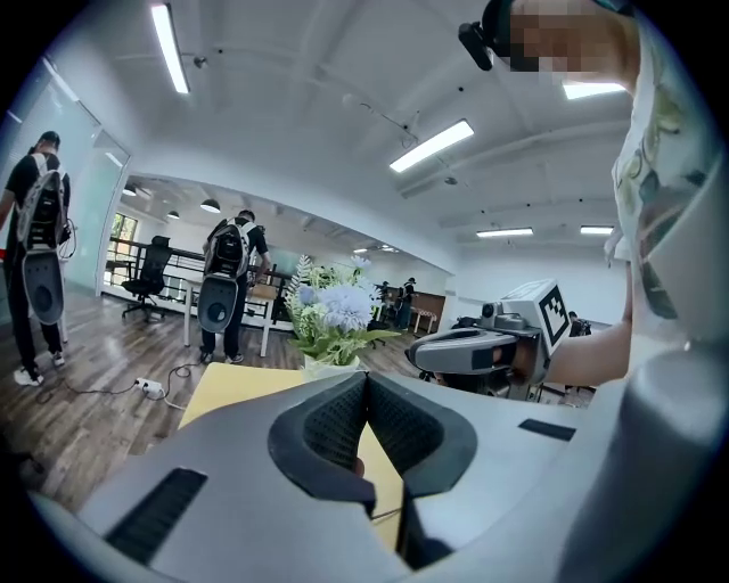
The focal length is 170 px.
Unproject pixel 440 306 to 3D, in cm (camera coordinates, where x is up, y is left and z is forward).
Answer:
(-63.8, -260.8, 569.1)

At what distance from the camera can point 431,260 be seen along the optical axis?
190.20 inches

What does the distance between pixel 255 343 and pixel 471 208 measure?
17.691 feet

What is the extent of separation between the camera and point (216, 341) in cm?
185.4

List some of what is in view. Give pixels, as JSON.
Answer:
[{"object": "vase flowers", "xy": [332, 314]}]

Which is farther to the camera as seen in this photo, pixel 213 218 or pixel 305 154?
pixel 213 218

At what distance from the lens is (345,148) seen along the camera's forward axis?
3068 mm

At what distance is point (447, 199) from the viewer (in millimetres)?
3828

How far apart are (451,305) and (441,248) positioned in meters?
2.00

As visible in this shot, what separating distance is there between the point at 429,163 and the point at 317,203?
242.4 cm

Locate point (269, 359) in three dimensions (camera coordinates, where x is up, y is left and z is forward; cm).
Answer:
(-88.9, 120.2, 190.6)

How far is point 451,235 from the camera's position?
5311mm

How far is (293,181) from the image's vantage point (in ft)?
9.29

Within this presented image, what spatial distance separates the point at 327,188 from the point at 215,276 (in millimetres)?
2839

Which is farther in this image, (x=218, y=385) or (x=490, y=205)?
(x=490, y=205)

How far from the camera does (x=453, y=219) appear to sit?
4.52 metres

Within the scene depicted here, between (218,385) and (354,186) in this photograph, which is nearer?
(218,385)

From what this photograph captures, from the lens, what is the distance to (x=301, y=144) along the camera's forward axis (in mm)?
2718
